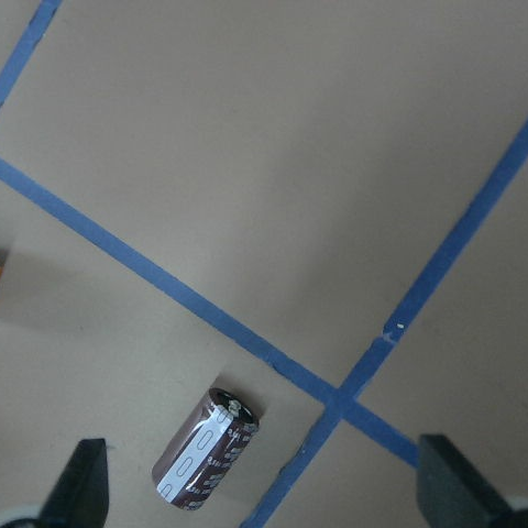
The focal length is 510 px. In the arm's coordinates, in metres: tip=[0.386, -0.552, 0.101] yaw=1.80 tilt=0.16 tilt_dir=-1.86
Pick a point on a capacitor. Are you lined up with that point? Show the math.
Capacitor: pixel (221, 424)
Where the gripper would land: (270, 372)
Offset right in the picture ≈ -0.021 m
Offset up in the picture ≈ -0.017 m
Picture right, in the arm's axes = (cos(yaw), sin(yaw)) = (cos(1.80), sin(1.80)) = (-0.227, 0.974)
Picture up, in the arm's axes = (-sin(yaw), cos(yaw)) = (-0.974, -0.227)
Move = offset right · picture right + offset up · picture up = -0.021 · (-0.227, 0.974) + (-0.017) · (-0.974, -0.227) = (0.021, -0.017) m
Target = tip + move = (0.386, -0.552) + (0.021, -0.017) = (0.407, -0.569) m
Length of the move = √(0.021² + (-0.017)²) = 0.027 m
Lined up (within 0.02 m)? 0.027 ≥ 0.02, so no
